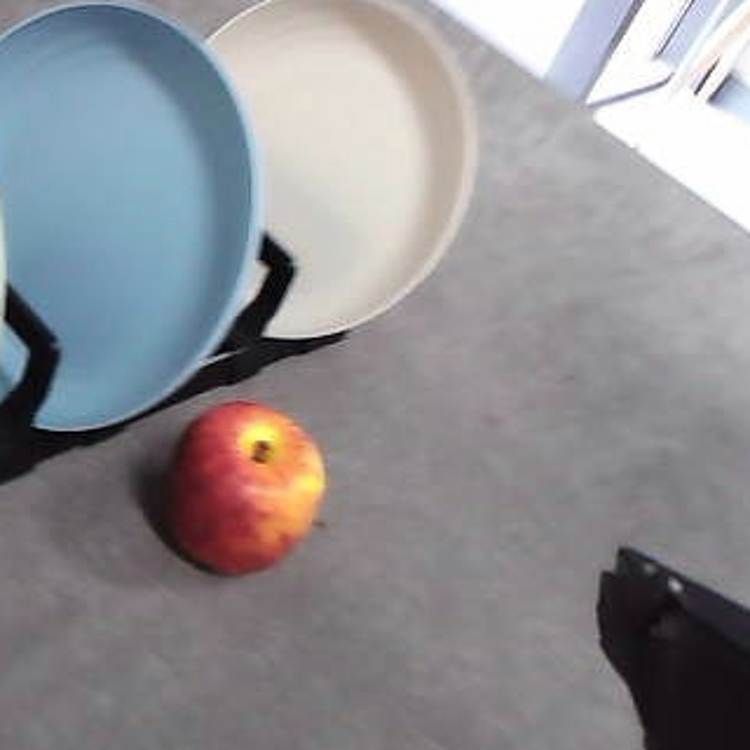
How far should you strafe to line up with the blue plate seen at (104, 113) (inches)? left 2.8 inches
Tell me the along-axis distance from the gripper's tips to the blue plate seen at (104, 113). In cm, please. 40.8 centimetres
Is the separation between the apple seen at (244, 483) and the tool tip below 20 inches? yes
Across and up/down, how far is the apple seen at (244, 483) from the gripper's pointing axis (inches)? left 0.2 inches; down 5.3 inches
